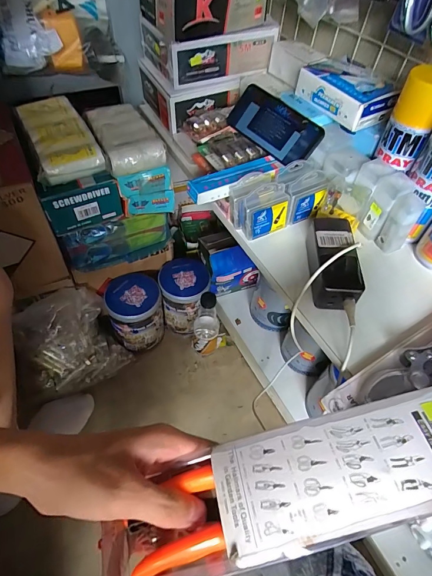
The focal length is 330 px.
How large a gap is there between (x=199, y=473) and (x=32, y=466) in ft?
0.364

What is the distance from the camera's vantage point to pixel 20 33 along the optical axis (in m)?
0.586

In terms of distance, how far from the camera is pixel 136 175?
55.1cm

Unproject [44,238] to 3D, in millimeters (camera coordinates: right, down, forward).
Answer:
(-288, -84, 554)

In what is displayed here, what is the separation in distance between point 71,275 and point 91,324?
0.113 m

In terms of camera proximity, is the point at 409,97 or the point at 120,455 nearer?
the point at 120,455

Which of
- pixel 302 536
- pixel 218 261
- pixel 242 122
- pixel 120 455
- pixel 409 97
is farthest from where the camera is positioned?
pixel 218 261

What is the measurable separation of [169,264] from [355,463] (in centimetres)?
59.4

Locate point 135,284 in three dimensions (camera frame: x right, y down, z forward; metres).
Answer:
(-0.172, -0.007, 0.701)

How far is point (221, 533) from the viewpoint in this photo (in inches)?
8.26

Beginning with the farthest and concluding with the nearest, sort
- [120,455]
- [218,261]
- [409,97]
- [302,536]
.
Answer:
1. [218,261]
2. [409,97]
3. [120,455]
4. [302,536]

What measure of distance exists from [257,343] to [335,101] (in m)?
0.488

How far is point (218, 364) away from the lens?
0.777 metres

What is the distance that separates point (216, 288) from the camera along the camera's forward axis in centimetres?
76.7

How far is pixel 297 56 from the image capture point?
2.069 feet

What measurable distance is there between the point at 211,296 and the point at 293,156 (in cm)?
27.6

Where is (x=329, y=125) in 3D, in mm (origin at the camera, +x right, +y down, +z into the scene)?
(191, -273, 553)

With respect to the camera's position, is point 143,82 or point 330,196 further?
point 143,82

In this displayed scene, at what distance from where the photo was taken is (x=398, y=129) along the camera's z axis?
450 millimetres

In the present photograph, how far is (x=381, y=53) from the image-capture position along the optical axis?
0.542 meters

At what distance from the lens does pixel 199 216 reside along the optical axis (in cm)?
90.5

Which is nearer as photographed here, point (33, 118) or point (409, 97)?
point (409, 97)

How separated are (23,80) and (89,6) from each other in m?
0.189
